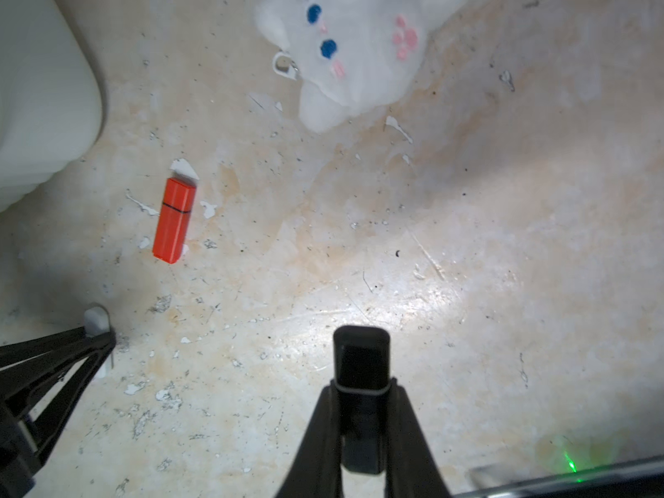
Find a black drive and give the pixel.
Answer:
[360,349]

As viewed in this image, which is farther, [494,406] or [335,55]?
[494,406]

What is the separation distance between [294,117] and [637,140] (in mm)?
194

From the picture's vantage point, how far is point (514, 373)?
0.606ft

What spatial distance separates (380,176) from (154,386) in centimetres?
25.0

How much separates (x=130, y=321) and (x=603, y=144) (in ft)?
1.128

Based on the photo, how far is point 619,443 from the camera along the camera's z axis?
181mm

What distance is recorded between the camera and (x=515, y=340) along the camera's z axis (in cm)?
17.9

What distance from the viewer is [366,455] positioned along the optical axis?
2.62 inches

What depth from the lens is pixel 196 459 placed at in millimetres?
267

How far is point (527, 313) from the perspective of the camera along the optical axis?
0.173 m

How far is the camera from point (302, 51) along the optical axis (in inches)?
5.16

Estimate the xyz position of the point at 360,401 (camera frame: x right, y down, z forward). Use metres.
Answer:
(0.008, 0.039, 0.077)

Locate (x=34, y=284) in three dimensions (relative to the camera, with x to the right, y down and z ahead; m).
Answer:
(-0.242, 0.027, 0.250)

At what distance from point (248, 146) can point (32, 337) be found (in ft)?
0.846

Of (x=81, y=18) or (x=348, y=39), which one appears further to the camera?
(x=81, y=18)

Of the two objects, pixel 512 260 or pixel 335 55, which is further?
pixel 512 260

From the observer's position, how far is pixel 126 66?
0.612 feet
